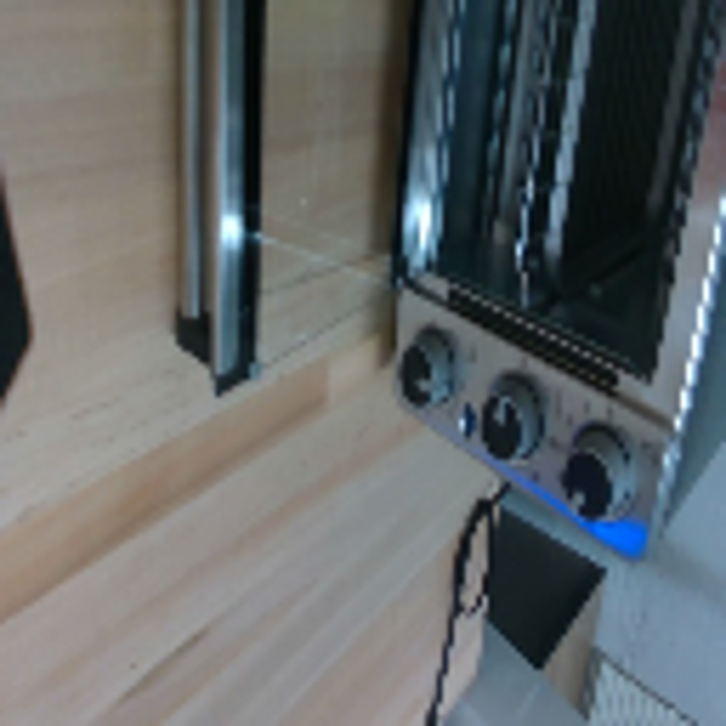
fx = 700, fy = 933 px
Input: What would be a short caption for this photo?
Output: Toaster oven on a wooden surface
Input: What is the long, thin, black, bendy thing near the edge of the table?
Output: It is a black power cord.
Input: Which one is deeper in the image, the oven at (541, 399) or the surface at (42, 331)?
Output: oven at (541, 399)
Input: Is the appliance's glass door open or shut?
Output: The glass door is open.
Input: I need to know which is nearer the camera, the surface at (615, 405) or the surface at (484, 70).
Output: surface at (615, 405)
